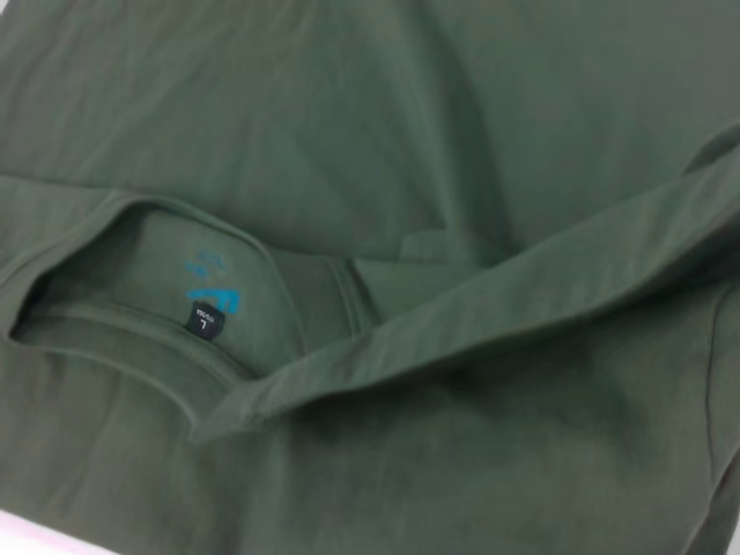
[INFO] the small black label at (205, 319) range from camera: 12.4 in
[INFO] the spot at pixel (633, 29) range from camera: 11.5 in
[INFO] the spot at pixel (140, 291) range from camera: 13.3 in
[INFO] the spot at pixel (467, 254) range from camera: 10.9 in
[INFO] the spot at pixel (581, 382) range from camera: 9.7 in
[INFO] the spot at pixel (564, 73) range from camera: 11.7 in
